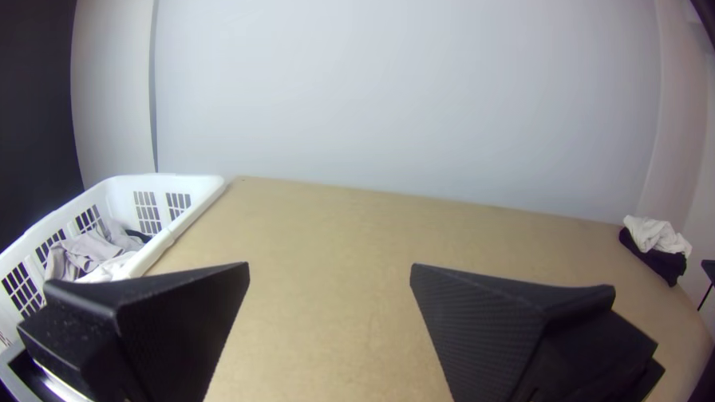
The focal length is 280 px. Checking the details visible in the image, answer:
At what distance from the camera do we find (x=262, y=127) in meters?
0.66

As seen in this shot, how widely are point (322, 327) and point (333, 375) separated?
5.7 cm

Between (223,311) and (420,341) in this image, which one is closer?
(223,311)

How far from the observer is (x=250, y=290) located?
27.8cm

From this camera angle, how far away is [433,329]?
0.291 ft

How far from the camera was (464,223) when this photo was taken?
49.5 centimetres

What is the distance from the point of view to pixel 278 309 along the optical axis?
263mm

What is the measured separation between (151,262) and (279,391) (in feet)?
0.77

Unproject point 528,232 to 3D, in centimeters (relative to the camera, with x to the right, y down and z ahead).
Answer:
(36.1, 6.5, 49.5)

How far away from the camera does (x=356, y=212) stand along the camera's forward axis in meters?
0.48

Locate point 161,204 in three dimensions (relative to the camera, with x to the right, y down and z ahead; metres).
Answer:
(-0.462, 0.009, 0.534)

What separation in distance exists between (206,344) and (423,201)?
0.54 metres

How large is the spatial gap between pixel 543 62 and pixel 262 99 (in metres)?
0.76

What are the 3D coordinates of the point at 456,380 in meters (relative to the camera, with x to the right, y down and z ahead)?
(0.033, 0.057, 0.071)

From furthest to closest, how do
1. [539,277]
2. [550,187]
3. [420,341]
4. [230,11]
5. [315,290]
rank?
[550,187] > [230,11] > [539,277] > [315,290] > [420,341]

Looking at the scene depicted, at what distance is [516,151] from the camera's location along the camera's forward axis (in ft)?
2.12

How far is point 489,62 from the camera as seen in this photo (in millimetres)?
562

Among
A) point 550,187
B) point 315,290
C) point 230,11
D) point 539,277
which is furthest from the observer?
point 550,187

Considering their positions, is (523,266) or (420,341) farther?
(523,266)

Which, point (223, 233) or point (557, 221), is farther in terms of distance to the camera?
point (557, 221)

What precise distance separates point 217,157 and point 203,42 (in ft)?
1.10

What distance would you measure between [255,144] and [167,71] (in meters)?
0.38

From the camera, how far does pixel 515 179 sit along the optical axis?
675 millimetres
